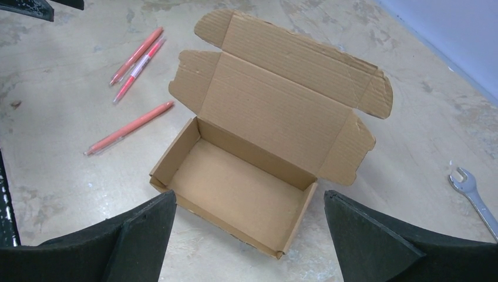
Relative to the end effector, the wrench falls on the right.
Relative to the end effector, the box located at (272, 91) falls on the right.
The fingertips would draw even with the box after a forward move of one hundred eighty-four millimetres.
